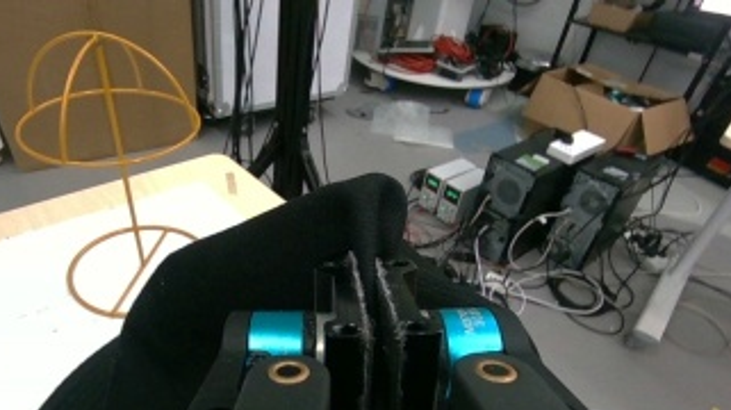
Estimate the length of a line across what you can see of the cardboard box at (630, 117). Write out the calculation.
True span ≈ 71.1 cm
Endpoints: (538, 85), (688, 137)
Span in the image = √((688 - 538)² + (137 - 85)²) = 159 px
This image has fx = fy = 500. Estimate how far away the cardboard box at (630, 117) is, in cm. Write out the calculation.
Distance = focal length × true span / span in the image = 500 × 71.1 / 159 = 223.6 cm
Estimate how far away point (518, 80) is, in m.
3.006
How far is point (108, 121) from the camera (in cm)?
196.2
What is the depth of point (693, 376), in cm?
137.6
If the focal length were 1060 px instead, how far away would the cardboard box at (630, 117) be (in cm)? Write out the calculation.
Distance = focal length × true span / span in the image = 1060 × 71.1 / 159 = 474.0 cm
